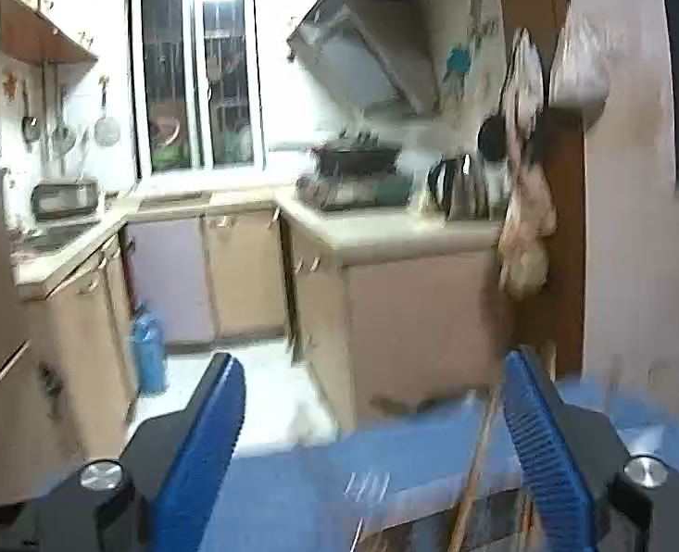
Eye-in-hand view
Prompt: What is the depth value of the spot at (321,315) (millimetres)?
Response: 1992 mm

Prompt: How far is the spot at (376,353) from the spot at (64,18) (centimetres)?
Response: 192.7 cm

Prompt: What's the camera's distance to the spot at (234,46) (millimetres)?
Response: 3231 mm

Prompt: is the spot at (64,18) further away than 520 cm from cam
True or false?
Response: false

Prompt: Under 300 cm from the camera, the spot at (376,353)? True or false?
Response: true

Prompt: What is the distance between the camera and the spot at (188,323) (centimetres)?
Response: 294.5 cm

